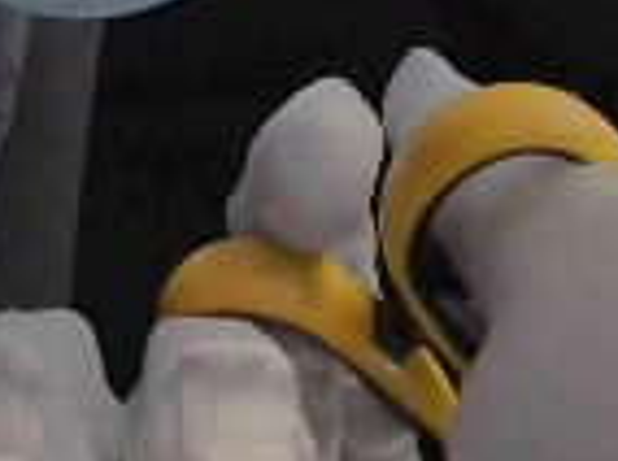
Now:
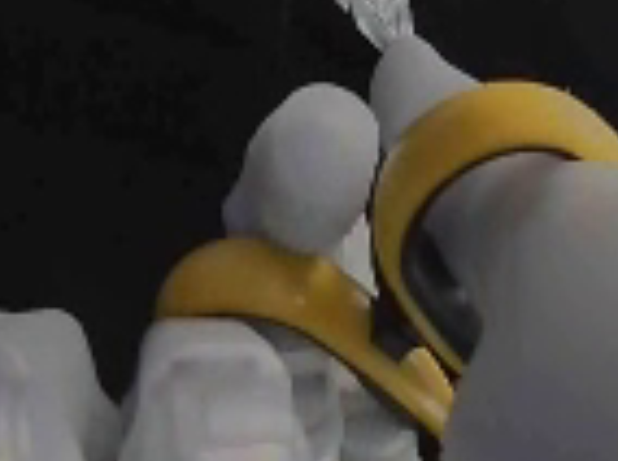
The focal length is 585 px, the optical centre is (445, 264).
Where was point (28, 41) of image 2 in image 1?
[215, 144]
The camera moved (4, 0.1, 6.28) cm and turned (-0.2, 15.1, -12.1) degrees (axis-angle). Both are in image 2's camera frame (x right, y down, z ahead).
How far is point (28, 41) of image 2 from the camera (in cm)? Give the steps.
Match in image 1: (215, 144)
Lens distortion: too large to triangulate
Depth: about 54.0 cm
